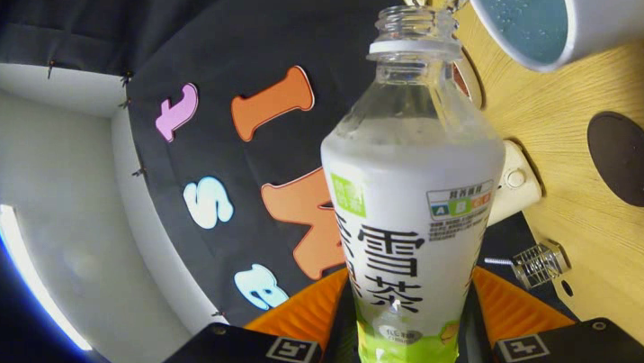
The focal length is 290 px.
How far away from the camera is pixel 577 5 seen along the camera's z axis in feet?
0.133

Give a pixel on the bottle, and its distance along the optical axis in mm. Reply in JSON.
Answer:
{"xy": [412, 204], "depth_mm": 75}

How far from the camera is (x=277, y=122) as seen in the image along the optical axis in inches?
36.04

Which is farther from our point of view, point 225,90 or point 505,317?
point 225,90

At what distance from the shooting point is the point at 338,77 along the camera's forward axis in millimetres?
815

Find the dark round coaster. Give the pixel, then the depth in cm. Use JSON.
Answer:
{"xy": [624, 158], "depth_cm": 14.3}

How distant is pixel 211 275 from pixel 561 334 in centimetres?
134.5

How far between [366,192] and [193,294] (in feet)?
5.610

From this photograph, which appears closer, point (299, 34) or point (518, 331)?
point (518, 331)

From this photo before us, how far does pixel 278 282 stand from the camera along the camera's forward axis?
1.017m

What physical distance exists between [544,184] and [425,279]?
408 mm

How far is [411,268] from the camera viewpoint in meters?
0.088

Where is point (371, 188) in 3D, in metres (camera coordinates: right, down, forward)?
(0.013, 0.002, 0.078)

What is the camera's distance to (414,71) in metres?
0.078

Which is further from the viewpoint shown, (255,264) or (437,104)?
(255,264)

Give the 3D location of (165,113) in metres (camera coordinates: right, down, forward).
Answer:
(-0.748, -0.308, 1.192)

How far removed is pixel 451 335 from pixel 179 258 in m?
1.572

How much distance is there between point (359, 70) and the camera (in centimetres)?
78.6

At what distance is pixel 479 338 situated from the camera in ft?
0.251
